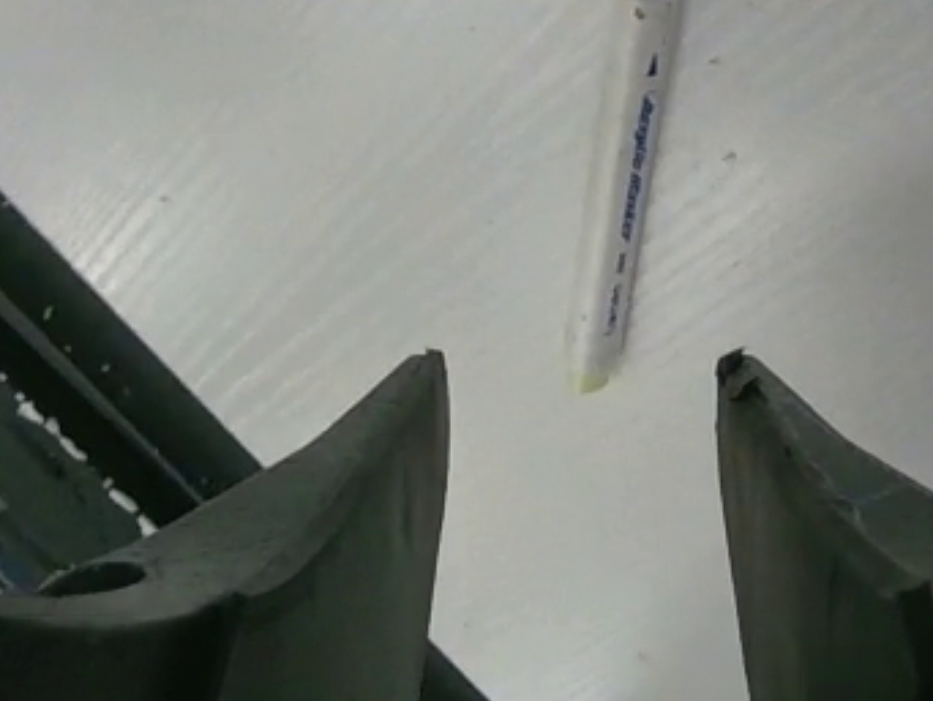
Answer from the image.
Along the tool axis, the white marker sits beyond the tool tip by 7.7 cm.
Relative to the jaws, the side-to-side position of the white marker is 0.9 cm right.
